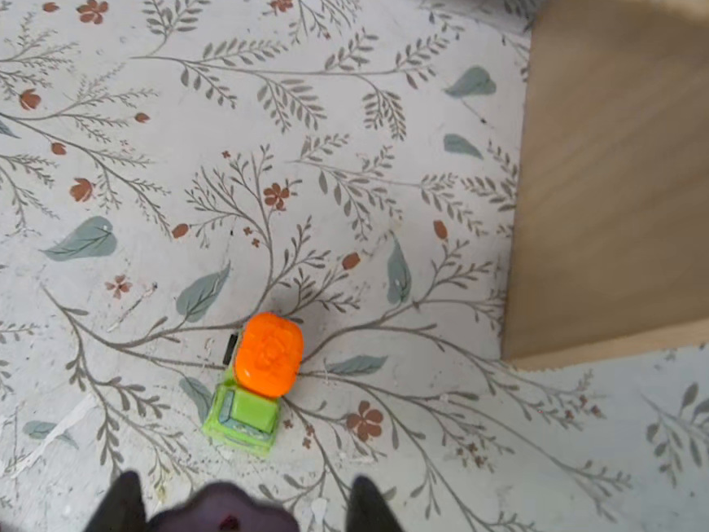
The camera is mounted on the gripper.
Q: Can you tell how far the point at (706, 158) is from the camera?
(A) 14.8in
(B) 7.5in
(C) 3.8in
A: B
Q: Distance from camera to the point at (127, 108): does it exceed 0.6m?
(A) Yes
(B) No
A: B
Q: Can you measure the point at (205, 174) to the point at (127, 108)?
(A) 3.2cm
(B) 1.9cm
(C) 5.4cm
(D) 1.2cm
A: C
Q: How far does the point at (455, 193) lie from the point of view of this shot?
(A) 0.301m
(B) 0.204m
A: A
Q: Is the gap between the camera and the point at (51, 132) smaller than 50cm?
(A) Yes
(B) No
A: A
